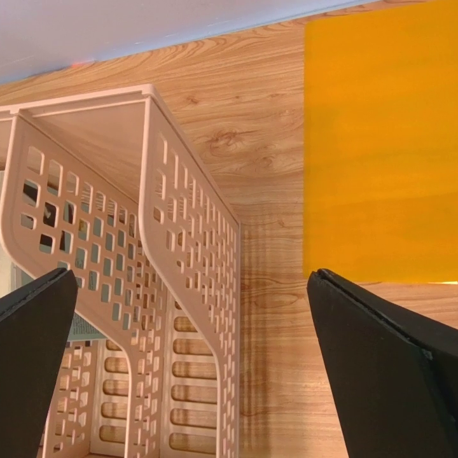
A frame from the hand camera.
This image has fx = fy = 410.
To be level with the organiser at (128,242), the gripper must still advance 0.14 m.
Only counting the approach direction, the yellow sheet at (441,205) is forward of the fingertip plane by 0.19 m.
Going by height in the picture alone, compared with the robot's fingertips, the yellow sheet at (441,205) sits higher.
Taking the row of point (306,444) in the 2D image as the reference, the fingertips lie above it.
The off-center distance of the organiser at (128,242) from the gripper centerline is 0.05 m left.
